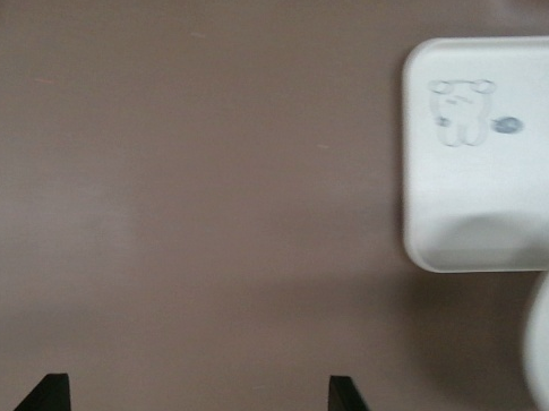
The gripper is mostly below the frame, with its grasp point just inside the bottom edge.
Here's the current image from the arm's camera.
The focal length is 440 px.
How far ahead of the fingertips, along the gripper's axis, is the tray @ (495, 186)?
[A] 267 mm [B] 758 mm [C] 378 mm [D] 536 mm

A

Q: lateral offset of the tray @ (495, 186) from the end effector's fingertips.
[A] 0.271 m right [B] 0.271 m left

A

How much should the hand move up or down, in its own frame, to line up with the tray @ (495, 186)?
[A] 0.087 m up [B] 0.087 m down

A

